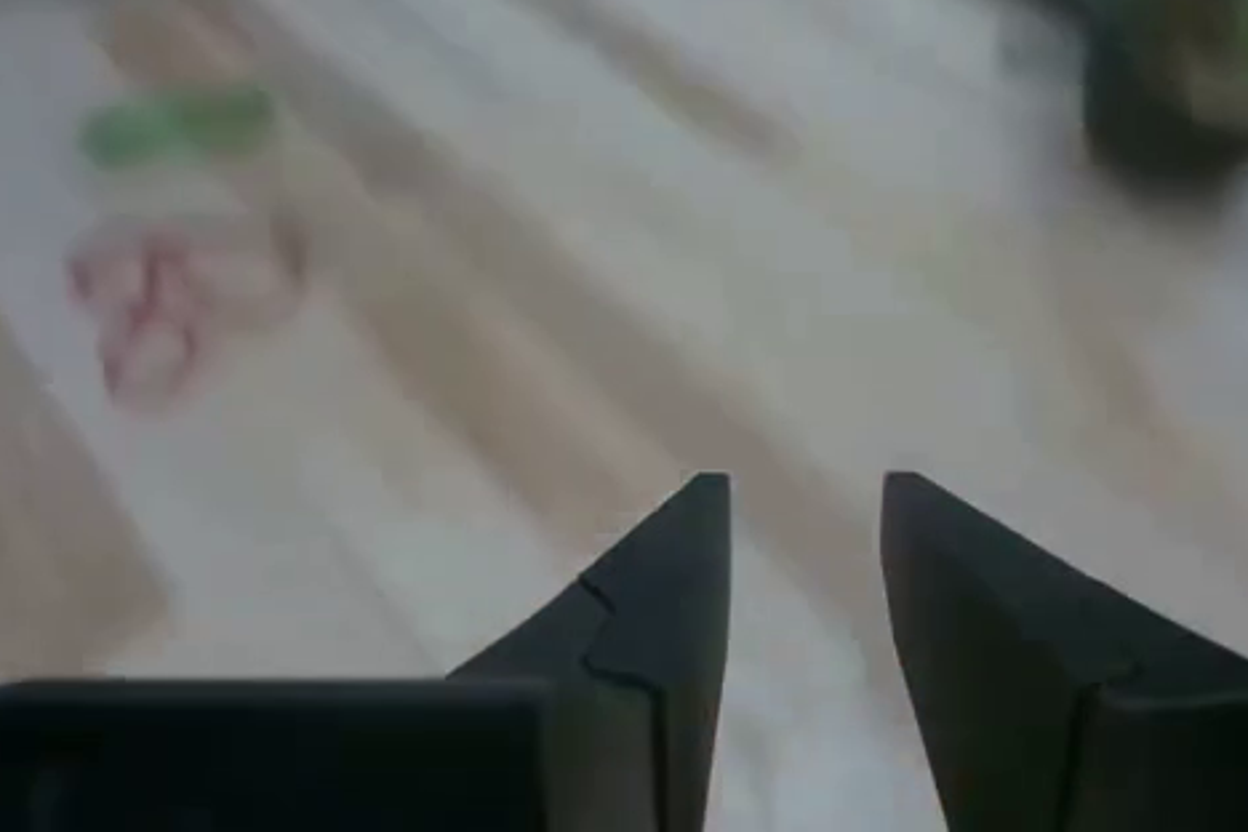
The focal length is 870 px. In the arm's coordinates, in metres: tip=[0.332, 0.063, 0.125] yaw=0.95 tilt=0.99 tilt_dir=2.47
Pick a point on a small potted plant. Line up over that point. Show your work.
Small potted plant: pixel (1222, 41)
Where the gripper would land: (722, 759)
Offset right in the image ≈ 0.188 m
Offset up in the image ≈ 0.249 m
Image right, in the arm's axes = (cos(yaw), sin(yaw)) = (cos(0.95), sin(0.95)) = (0.582, 0.813)
Image up, in the arm's axes = (-sin(yaw), cos(yaw)) = (-0.813, 0.582)
Move = offset right · image right + offset up · image up = 0.188 · (0.582, 0.813) + 0.249 · (-0.813, 0.582) = (-0.093, 0.298) m
New position = tip + move = (0.332, 0.063) + (-0.093, 0.298) = (0.239, 0.361) m
Length of the move = √((-0.093)² + 0.298²) = 0.312 m
Lined up before the move (within 0.02 m)? 0.312 ≥ 0.02, so no
